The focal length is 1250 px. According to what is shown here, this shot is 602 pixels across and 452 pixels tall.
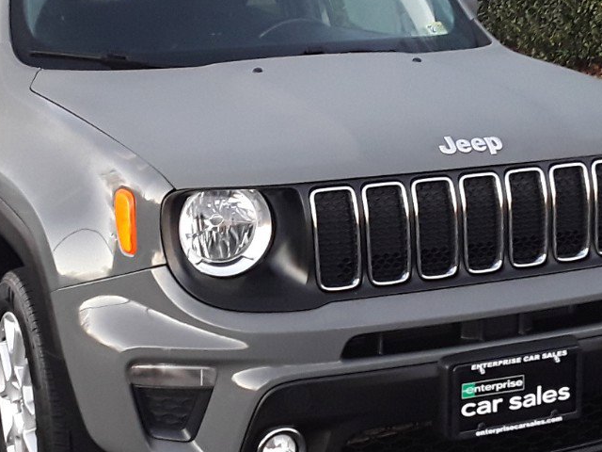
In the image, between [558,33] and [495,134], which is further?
[558,33]

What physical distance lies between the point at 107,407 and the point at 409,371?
725 mm

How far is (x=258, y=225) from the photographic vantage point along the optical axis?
9.73ft

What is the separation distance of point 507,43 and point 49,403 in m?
11.8

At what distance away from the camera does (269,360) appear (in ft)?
9.35

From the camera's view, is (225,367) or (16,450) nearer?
(225,367)

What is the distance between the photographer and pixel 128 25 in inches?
160

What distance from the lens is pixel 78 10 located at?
4.11 m

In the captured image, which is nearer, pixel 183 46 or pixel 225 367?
pixel 225 367

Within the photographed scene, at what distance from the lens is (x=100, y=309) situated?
2.98 meters

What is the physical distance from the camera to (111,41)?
398 cm

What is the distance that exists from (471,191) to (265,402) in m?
0.75

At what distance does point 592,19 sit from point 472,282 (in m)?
9.65

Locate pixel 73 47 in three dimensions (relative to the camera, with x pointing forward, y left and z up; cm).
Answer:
(396, 73, 57)

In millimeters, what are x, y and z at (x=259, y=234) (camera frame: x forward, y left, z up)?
(2965, 100, -19)

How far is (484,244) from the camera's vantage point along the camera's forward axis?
3.13 meters

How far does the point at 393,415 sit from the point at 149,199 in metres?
0.76

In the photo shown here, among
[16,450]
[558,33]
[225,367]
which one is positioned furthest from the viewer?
[558,33]

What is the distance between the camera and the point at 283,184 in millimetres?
2953

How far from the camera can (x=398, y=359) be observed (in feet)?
9.60

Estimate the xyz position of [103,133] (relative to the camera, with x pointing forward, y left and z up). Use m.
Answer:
(3.20, 0.51, 0.24)

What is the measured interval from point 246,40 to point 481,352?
154 centimetres

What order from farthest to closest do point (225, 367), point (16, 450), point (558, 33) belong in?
1. point (558, 33)
2. point (16, 450)
3. point (225, 367)
